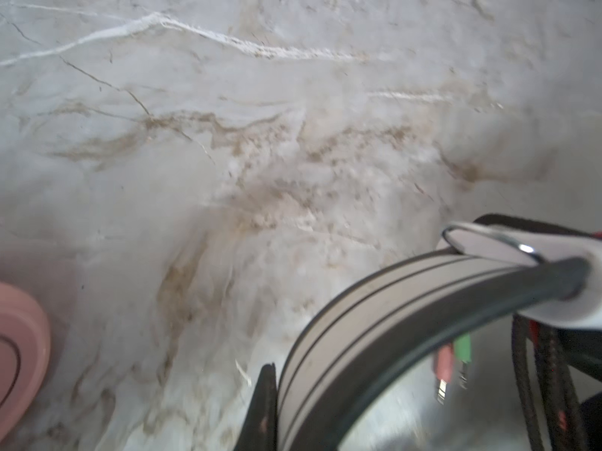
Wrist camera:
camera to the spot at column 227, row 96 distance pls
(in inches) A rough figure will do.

8 in, roughly.

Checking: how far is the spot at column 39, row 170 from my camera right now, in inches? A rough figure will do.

I'd say 8 in.

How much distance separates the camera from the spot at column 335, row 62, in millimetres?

It's roughly 223 mm from the lens.

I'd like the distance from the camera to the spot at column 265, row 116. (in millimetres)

Approximately 209 mm.

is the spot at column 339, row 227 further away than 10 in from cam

No.

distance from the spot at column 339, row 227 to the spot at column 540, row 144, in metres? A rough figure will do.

About 0.17 m, straight-line.

